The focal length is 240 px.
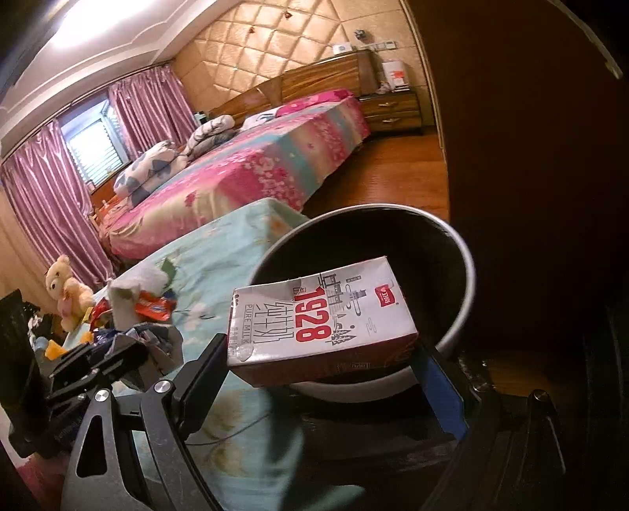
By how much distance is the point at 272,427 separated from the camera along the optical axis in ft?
0.506

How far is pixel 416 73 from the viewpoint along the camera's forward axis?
58.56 inches

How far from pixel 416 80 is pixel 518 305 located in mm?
2178

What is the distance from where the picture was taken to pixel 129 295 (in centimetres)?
26.7

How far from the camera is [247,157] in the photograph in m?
0.841

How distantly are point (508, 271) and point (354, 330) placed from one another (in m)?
0.337

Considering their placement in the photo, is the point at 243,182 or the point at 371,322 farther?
the point at 243,182

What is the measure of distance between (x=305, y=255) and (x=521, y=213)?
0.284 metres

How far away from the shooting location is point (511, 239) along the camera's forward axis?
0.860ft

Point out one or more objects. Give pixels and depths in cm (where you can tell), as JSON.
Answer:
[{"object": "white milk carton", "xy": [320, 320], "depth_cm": 10.7}, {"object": "teddy bear", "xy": [65, 291]}]

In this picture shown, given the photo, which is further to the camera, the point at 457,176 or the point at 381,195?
the point at 381,195

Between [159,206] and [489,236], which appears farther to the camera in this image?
[159,206]

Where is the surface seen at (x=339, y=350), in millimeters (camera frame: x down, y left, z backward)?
(32, -8, -97)

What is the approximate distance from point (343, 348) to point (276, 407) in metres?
0.109

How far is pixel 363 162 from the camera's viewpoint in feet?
5.293

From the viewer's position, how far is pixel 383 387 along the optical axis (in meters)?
0.133

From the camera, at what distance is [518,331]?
1.184ft

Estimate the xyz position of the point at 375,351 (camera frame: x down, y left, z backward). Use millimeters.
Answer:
(34, -24, -99)
